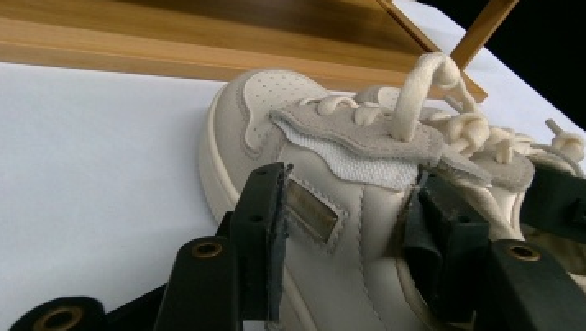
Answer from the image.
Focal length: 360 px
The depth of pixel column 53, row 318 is 5.8 centimetres.
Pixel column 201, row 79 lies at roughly 20.3 centimetres from the camera.
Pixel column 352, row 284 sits 8.5 centimetres from the camera.
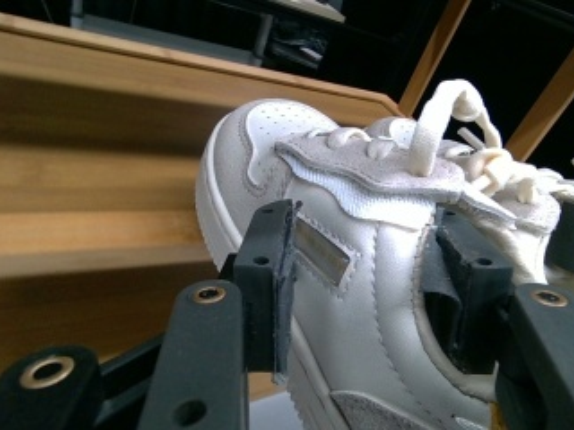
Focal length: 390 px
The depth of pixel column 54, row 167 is 18.4 centimetres.
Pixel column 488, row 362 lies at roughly 7.7 centimetres from the camera.
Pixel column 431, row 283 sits 8.1 centimetres from the camera.
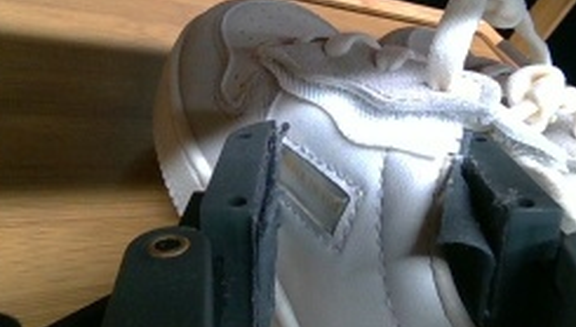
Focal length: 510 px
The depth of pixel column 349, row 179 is 9.7 centimetres.
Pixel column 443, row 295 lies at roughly 8.4 centimetres from the camera.
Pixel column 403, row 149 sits 9.5 centimetres from the camera.
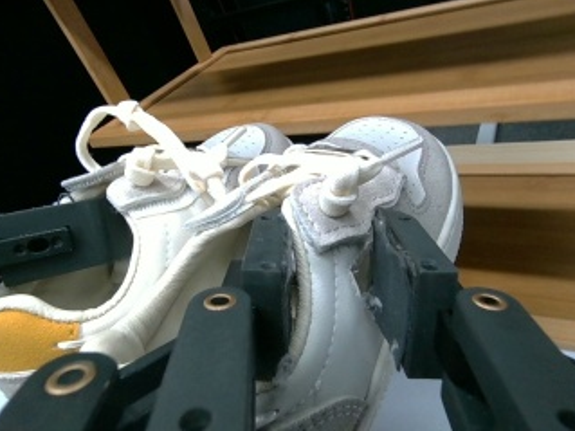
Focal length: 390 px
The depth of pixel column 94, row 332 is 9.7 centimetres.
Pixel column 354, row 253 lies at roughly 9.3 centimetres from the camera.
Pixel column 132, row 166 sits 11.4 centimetres from the camera.
